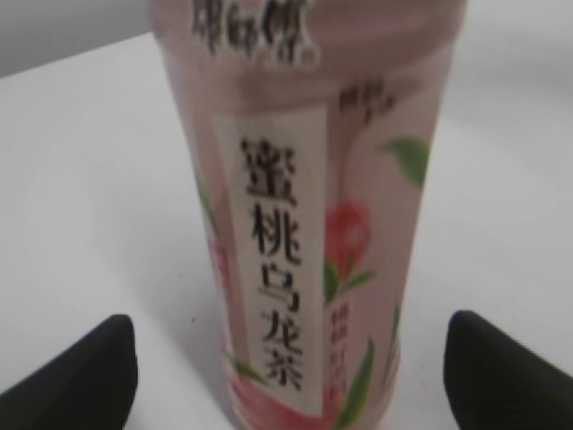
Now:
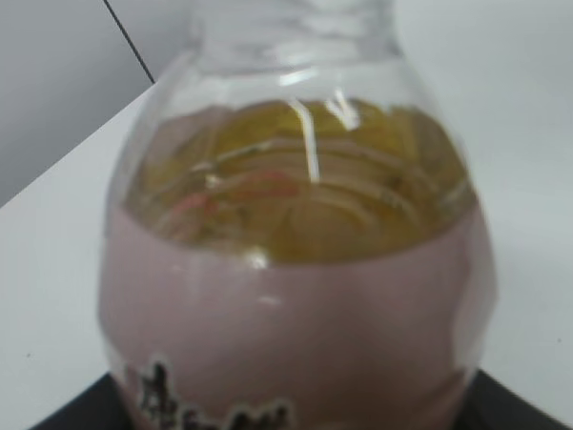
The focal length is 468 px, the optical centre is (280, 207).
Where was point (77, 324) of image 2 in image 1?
[66, 181]
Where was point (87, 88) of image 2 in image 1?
[136, 10]
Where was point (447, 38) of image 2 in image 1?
[486, 63]
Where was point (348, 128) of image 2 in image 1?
hidden
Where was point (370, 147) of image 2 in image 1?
hidden
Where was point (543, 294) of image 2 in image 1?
[518, 266]
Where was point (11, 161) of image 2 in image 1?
[42, 48]
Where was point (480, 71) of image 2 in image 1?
[508, 93]
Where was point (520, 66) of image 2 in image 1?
[545, 99]
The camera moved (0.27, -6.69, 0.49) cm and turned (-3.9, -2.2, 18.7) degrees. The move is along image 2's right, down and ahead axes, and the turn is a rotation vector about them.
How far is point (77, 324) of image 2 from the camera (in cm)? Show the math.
Match in image 1: (66, 181)
Lens distortion: small
Corrected for the turn = (66, 181) rotated by (3.9, 2.2, -18.7) degrees = (85, 216)
Disparity in y = 216 - 324 = -108 px
Pixels from centre = 216 - 207 = 9 px
Depth = (focal length * move down - pixels from centre * move ahead) / disparity = (468 * (-6.69) - 9 * 0.49) / (-108) = (-3130.92 - 4.41) / (-108) = -3135.33 / (-108) = 29.0 cm
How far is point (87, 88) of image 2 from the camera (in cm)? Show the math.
Match in image 1: (136, 10)
Lens distortion: small
Corrected for the turn = (136, 10) rotated by (3.9, 2.2, -18.7) degrees = (90, 30)
Disparity in y = 30 - 88 = -58 px
Pixels from centre = 30 - 207 = -177 px
Depth = (focal length * move down - pixels from centre * move ahead) / disparity = (468 * (-6.69) - (-177) * 0.49) / (-58) = (-3130.92 - (-86.73)) / (-58) = -3044.19 / (-58) = 52.5 cm
